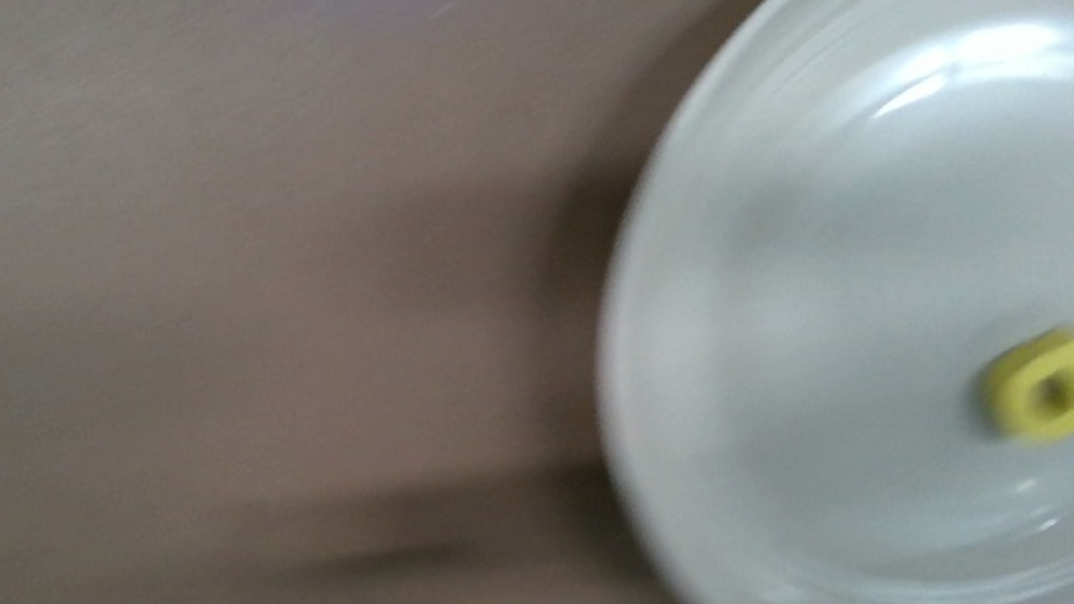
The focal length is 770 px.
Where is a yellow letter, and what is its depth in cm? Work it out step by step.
Location: (1039, 381)
Edge pixels: (1025, 344), (1025, 441)
Apparent span = 441 - 344 = 97 px
True span ≈ 2.4 cm
Distance = focal length * true span / apparent span = 770 * 2.4 / 97 = 19.1 cm
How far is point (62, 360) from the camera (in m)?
0.197
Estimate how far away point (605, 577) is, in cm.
21.1
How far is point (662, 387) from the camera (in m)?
0.181
